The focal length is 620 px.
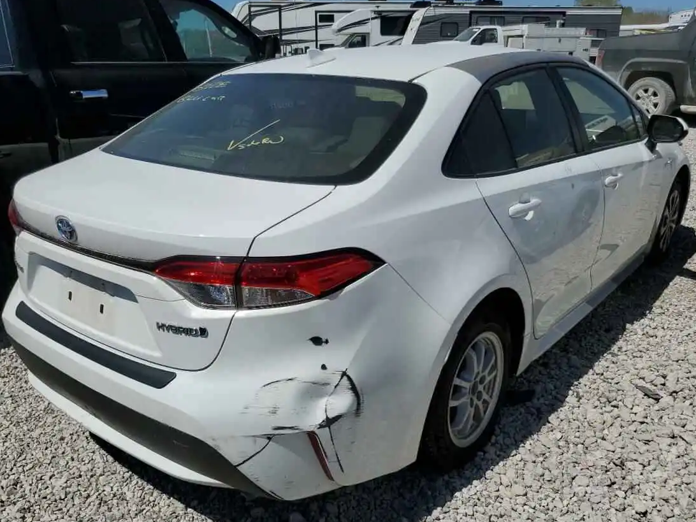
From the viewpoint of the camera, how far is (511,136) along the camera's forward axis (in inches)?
102

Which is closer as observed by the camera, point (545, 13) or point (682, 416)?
point (682, 416)

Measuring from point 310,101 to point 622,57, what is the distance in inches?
402

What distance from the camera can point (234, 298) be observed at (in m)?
1.72

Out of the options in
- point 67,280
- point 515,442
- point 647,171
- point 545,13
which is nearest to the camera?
point 67,280

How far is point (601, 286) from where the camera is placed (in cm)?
340

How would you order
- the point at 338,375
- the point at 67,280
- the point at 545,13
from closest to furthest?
the point at 338,375 < the point at 67,280 < the point at 545,13

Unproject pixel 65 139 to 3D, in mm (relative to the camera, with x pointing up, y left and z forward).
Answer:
(727, 1687, 3728)

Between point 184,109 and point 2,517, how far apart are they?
5.89 feet

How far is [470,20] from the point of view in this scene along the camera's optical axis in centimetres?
2067

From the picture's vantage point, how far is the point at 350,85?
8.22 feet

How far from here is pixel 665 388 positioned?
119 inches

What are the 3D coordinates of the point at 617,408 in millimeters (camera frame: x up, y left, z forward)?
(-693, -1267, 2885)

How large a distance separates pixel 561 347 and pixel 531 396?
23.0 inches

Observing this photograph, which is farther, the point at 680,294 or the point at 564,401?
the point at 680,294

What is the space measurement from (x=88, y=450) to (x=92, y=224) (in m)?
1.21

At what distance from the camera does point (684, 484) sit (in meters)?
2.40

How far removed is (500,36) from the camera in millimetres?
16936

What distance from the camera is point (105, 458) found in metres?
2.58

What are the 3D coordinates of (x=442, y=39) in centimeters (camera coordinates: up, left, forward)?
(742, -318, 2094)

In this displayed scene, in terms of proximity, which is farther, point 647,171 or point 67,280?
point 647,171

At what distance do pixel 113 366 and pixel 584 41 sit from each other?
62.9 ft

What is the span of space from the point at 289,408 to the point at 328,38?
21127 millimetres
